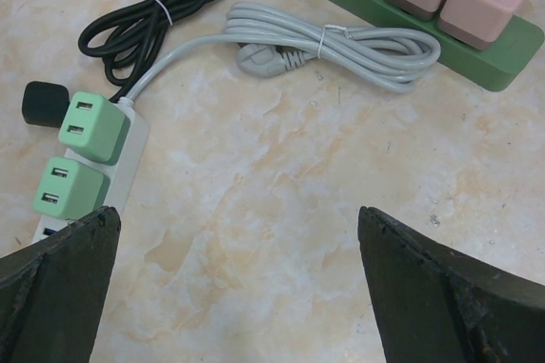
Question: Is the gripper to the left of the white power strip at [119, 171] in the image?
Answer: no

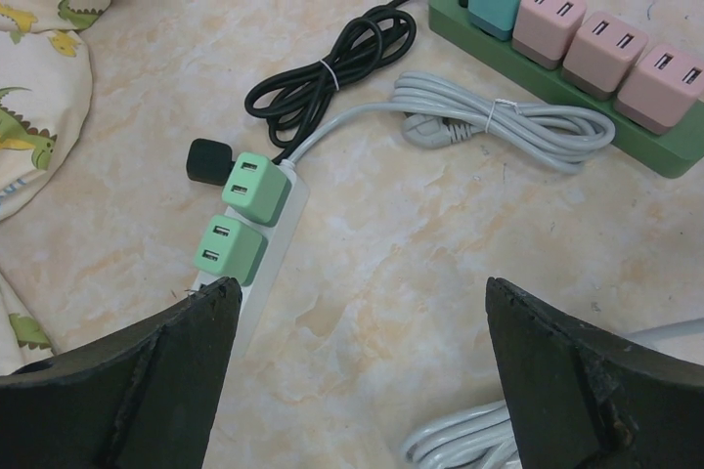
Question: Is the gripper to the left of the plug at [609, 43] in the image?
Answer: yes

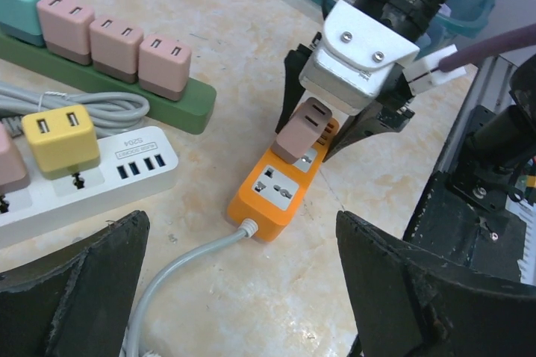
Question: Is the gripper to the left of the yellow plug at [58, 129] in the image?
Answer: no

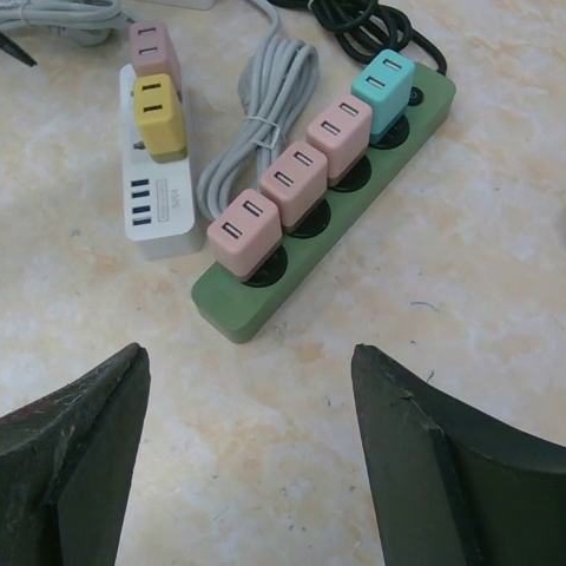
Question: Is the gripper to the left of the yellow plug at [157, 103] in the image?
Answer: no

